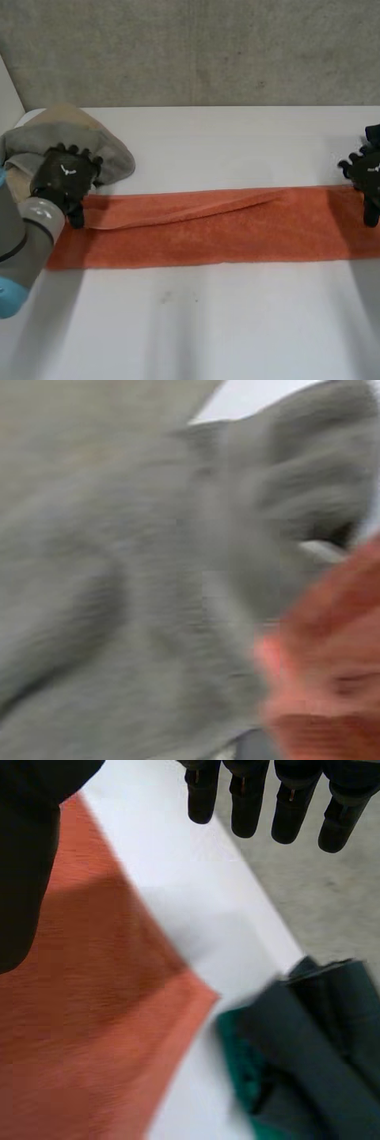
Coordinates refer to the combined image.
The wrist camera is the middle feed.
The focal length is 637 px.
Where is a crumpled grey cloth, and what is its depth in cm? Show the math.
Position in the image: (120, 641)
Opposite edges: (64, 487), (212, 755)
Size in pixels = sqrt((212 - 64)^2 + (755 - 487)^2) = 306 px
Real size ≈ 13.9 cm
Distance = focal length * real size / size in pixels = 637 * 13.9 / 306 = 28.9 cm
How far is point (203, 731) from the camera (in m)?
0.260
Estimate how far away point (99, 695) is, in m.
0.289
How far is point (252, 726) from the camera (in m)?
0.256
